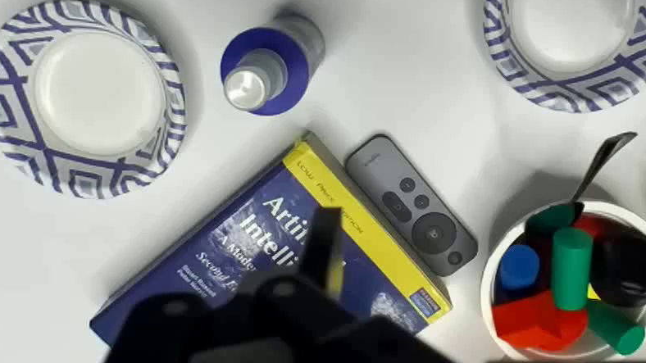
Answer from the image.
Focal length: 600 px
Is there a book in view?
Yes, there is.
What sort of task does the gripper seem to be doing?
Handling objects on a table
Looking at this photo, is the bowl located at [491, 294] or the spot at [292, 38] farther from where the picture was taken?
The bowl located at [491, 294]
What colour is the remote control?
Grey with black buttons
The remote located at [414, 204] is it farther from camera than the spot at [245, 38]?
Yes
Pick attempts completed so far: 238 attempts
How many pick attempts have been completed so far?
So far, 238 attempts have been completed.
